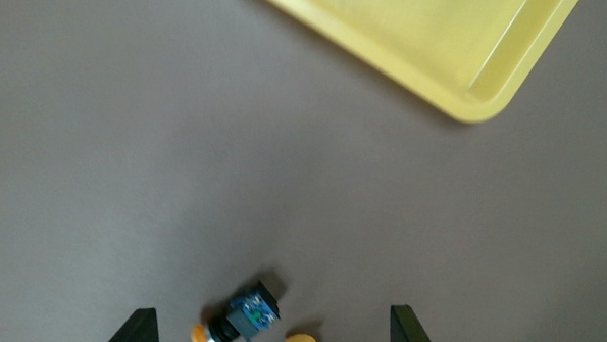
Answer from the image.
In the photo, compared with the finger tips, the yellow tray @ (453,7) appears higher.
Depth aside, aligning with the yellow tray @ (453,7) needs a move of 5.7 in right and 7.0 in up.
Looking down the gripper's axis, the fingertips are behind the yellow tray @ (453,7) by 7.6 in.
